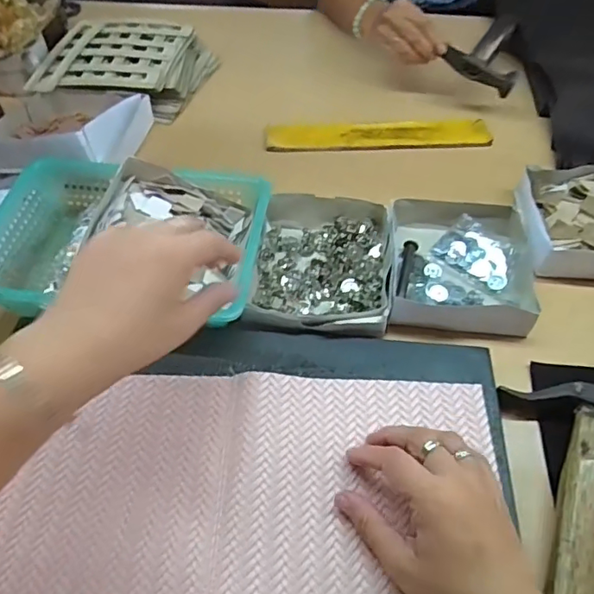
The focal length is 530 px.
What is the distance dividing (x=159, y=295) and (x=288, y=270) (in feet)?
0.738

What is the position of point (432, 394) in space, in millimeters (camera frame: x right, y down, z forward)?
(108, 77, 416)

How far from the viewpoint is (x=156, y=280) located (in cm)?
29.8

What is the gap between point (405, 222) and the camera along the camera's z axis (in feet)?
1.771

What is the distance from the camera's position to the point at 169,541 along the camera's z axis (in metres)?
0.348

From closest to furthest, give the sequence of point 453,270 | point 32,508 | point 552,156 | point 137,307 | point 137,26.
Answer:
point 137,307 < point 32,508 < point 453,270 < point 552,156 < point 137,26

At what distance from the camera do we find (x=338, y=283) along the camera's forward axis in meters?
0.509

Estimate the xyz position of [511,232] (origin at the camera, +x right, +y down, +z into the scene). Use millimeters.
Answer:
(219, -66, 536)

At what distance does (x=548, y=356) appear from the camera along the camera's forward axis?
1.502 feet

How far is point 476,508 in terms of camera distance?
0.317m

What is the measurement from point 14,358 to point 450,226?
41.8cm

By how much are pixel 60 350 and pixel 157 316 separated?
0.184 feet

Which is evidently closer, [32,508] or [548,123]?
[32,508]

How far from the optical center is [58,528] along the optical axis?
354 mm

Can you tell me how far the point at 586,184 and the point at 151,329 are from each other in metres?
0.481

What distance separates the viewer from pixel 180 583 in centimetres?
33.2

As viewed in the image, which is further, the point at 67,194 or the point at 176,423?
the point at 67,194

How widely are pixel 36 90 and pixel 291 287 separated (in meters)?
0.410

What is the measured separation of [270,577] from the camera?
0.337m

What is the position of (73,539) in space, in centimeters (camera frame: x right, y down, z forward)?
(-14.9, 16.2, 35.0)

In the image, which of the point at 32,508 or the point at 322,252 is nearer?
the point at 32,508

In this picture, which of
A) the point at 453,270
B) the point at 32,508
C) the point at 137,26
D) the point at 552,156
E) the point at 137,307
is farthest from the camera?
the point at 137,26

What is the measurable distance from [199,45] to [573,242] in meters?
0.559
